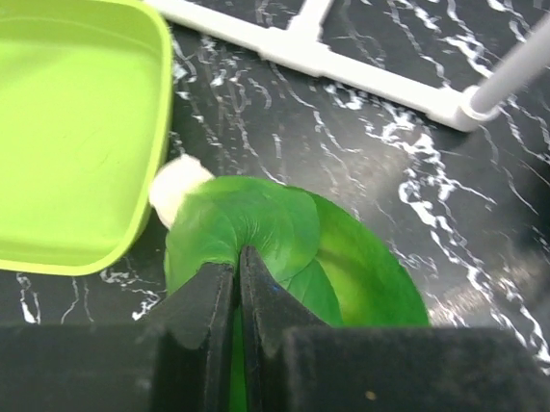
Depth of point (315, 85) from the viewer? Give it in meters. 0.455
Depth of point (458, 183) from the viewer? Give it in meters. 0.432
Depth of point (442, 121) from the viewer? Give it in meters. 0.427
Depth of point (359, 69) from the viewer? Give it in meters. 0.426
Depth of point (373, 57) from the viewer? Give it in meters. 0.455
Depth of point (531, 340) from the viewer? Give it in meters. 0.408
